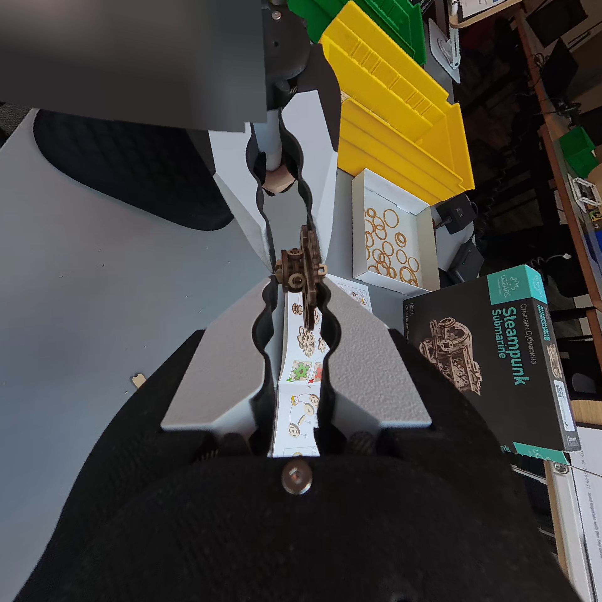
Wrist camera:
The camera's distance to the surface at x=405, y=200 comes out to 476 millimeters.
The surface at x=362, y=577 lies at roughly 39 millimeters from the camera.
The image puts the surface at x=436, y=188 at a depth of 448 millimeters.
